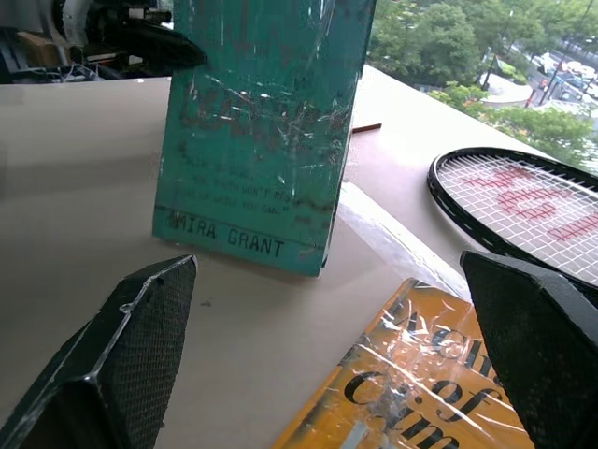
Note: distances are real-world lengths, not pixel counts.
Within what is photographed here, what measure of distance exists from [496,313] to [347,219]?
318 millimetres

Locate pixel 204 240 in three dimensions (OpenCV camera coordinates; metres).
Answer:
(-0.082, 0.015, 0.337)

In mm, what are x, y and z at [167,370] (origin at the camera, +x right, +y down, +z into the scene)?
(-28, 33, 83)

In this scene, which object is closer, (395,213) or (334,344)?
(334,344)

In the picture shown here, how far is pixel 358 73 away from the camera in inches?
11.24

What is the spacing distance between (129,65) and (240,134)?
0.418 ft

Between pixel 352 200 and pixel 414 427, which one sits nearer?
pixel 414 427

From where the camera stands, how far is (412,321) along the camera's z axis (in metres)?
0.27

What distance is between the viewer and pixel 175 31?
30.7cm

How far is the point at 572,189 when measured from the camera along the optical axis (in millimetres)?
455

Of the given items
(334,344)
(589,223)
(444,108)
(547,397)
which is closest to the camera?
(547,397)

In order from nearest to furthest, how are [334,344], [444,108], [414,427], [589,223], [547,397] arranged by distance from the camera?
[547,397] → [414,427] → [334,344] → [589,223] → [444,108]

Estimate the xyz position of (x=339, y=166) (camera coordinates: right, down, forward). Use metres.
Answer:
(0.037, -0.047, 0.301)

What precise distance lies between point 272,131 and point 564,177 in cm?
40.8

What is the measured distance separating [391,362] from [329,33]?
24.4cm

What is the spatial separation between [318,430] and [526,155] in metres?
0.47

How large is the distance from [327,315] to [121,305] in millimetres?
244

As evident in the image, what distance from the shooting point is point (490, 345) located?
0.09 meters

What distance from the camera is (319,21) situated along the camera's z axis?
0.28 metres

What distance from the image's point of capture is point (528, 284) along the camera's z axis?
0.07 meters

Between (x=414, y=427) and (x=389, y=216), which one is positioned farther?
(x=389, y=216)

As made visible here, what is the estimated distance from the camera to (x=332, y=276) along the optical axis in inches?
13.18

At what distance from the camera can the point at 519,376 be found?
0.07 meters
